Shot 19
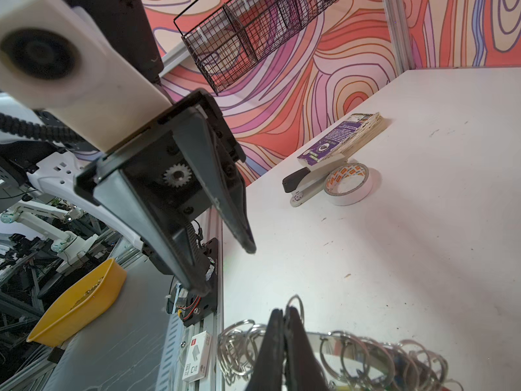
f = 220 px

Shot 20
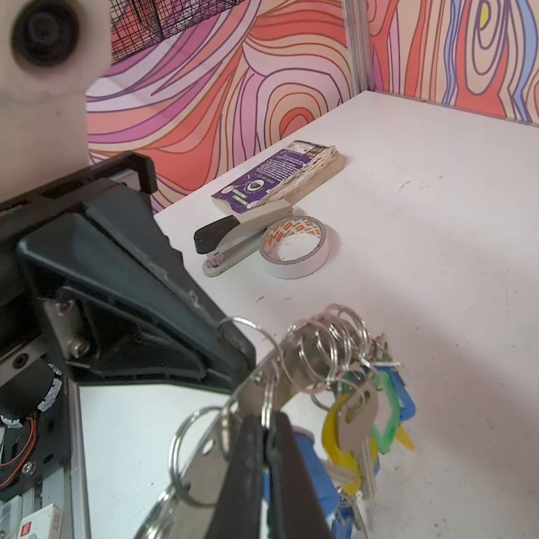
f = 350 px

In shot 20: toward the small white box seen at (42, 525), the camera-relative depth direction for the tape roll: closer
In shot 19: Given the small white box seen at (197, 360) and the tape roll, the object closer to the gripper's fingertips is the small white box.
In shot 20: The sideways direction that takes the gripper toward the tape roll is right.
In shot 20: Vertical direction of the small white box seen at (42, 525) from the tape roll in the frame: down
